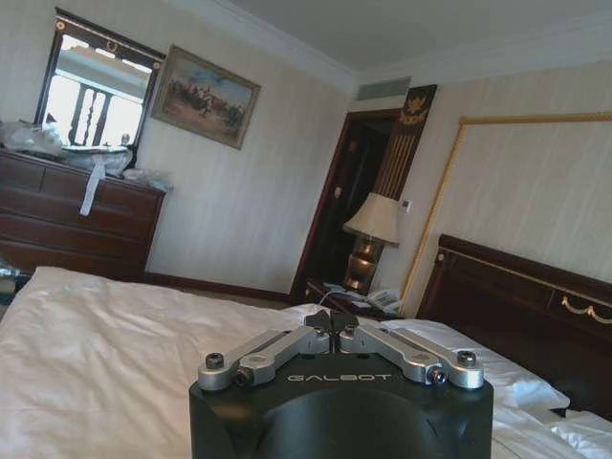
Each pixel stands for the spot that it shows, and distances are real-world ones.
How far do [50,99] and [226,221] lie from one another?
1656 millimetres

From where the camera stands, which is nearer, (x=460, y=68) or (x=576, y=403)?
(x=576, y=403)

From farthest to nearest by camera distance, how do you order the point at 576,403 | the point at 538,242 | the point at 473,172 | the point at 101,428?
the point at 473,172 → the point at 538,242 → the point at 576,403 → the point at 101,428

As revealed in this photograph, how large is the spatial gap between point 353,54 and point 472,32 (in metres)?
1.229

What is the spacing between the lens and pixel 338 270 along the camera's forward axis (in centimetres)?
414.1

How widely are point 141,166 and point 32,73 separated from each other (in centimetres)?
95.0

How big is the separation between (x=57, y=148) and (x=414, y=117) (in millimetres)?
2630

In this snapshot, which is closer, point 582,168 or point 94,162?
point 582,168

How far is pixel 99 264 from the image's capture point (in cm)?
276.7

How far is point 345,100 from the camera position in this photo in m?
3.909

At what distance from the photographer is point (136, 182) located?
2784mm

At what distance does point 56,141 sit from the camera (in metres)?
2.573

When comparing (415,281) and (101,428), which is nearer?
(101,428)

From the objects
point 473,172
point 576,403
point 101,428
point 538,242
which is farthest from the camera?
point 473,172

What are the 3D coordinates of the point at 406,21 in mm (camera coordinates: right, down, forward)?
(696, -1497, 2629)

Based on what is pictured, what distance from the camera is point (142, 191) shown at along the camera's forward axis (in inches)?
109.59

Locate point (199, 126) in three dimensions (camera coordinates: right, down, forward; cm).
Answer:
(-95.2, -94.6, 330.1)

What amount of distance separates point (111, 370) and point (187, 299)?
0.623 metres

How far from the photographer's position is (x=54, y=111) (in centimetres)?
275.3

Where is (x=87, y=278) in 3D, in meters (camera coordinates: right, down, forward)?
(-0.821, 0.165, 1.394)

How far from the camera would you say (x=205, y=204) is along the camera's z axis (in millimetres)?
3487

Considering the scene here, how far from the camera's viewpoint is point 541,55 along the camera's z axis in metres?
2.208

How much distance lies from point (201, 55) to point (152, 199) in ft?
4.355
